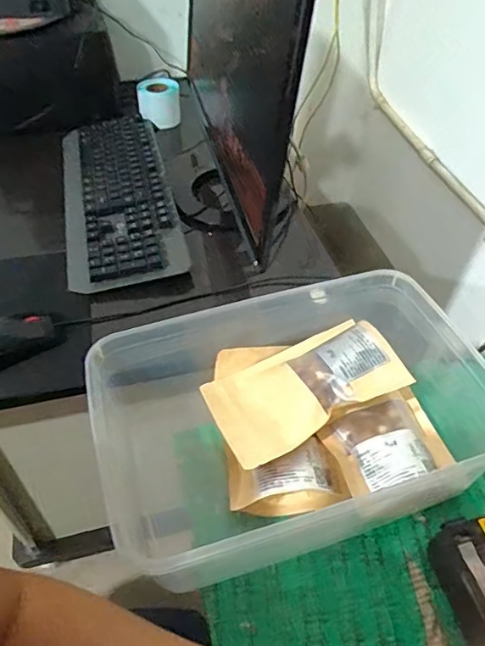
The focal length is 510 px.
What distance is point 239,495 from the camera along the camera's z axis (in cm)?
49.7

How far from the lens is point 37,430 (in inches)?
31.10

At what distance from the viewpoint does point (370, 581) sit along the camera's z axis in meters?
0.471

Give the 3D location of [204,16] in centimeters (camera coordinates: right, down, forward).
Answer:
(-6.4, -51.6, 86.1)

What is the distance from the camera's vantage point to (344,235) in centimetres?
136.6

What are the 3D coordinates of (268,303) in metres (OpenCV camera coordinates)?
(0.029, -0.022, 0.569)

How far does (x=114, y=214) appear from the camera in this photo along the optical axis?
77.2cm

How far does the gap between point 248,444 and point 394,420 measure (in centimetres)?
15.8

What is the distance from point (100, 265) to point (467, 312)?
76.5cm

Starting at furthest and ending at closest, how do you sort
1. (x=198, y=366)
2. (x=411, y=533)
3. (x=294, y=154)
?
1. (x=294, y=154)
2. (x=198, y=366)
3. (x=411, y=533)

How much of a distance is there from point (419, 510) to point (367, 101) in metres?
1.117

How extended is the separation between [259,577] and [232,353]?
23.5cm

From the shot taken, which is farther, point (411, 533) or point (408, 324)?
point (408, 324)

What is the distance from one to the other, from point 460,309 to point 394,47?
0.680 meters

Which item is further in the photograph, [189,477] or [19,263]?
[19,263]

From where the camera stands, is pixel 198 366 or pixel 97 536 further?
pixel 97 536

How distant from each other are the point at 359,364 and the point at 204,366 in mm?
181

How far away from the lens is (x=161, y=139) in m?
1.048

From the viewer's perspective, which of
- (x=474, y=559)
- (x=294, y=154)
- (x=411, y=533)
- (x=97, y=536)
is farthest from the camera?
(x=97, y=536)

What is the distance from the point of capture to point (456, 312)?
1.093 m

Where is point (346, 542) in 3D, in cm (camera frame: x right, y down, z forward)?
(10.0, 21.1, 49.1)

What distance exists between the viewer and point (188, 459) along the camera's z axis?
0.554m

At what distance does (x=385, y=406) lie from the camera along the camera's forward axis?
545mm
